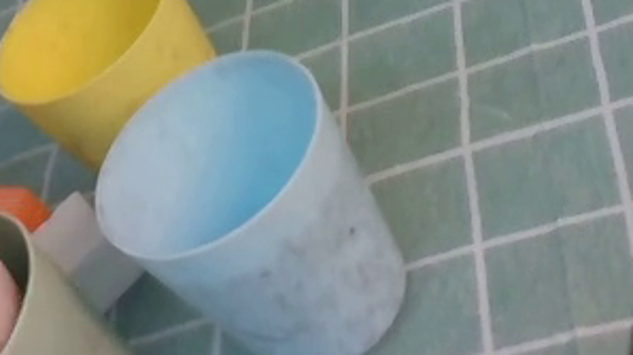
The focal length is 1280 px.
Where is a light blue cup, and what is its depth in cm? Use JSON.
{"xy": [230, 186], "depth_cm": 43.9}
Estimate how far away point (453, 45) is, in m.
0.500
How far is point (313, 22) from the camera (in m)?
0.555
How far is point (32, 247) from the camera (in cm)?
38.9
